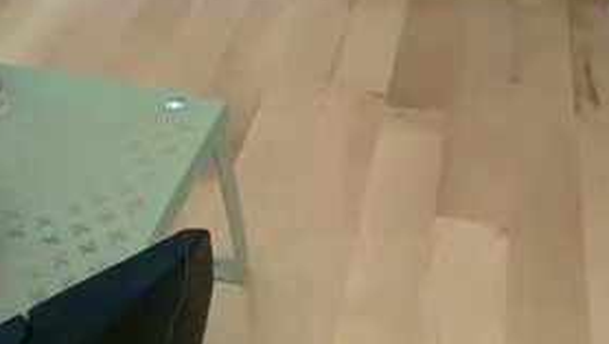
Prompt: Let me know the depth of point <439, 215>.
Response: 46cm.

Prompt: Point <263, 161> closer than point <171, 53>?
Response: Yes.

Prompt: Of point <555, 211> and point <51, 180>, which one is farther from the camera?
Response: Point <555, 211>.

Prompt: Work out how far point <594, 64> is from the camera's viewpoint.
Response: 55cm.

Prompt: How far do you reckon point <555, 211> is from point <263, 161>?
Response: 20cm.

